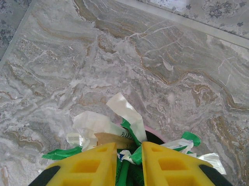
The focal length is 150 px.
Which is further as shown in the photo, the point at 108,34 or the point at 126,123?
the point at 108,34

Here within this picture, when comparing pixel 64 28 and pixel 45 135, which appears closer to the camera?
pixel 45 135

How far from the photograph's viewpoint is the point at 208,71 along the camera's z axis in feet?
1.073

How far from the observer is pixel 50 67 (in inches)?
12.97

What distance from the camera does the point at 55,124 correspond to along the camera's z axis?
31.4cm

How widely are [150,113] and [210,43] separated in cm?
20.7

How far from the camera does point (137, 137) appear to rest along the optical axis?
0.129 metres

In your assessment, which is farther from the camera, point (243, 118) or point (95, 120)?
point (243, 118)

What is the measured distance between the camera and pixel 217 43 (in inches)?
13.21

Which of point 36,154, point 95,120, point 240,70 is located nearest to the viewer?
point 95,120

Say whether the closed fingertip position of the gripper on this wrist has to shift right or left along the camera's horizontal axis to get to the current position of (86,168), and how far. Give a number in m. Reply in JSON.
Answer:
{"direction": "left", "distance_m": 0.020}

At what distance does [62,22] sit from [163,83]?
26.7cm

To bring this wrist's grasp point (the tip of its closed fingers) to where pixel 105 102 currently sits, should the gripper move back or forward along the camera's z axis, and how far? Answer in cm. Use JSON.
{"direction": "forward", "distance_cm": 22.6}

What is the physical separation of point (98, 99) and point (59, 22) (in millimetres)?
199

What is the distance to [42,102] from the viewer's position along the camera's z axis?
0.320 m

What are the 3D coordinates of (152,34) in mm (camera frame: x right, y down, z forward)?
(58, -132, 339)

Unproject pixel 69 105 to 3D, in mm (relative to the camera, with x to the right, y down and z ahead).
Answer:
(-120, 25, 319)

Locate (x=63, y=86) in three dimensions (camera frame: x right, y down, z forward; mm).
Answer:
(-134, -14, 324)

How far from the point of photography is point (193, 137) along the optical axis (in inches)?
4.41

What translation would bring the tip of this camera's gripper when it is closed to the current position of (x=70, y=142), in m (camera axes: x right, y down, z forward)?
(-0.043, 0.002, 0.020)

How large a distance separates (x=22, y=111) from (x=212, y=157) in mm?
351

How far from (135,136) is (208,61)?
284 millimetres

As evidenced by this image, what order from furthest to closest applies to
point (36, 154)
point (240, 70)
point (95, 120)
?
point (240, 70), point (36, 154), point (95, 120)

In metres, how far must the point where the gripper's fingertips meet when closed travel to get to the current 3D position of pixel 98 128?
0.036

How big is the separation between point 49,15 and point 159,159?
39.6 centimetres

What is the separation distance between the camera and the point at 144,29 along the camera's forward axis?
0.341 metres

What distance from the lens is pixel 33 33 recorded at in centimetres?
34.1
